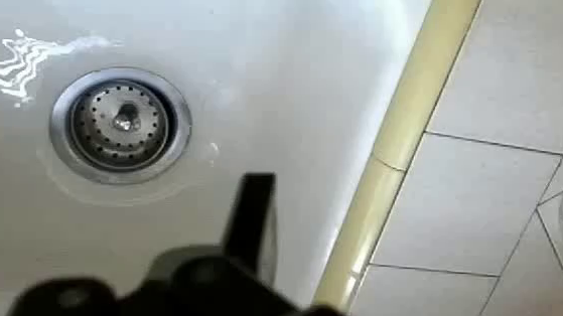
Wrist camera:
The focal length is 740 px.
**Question:** Does a 0.04 metres opening suffice to grasp the drain near 118,120 across its width?
(A) Yes
(B) No
**Answer:** (B) No

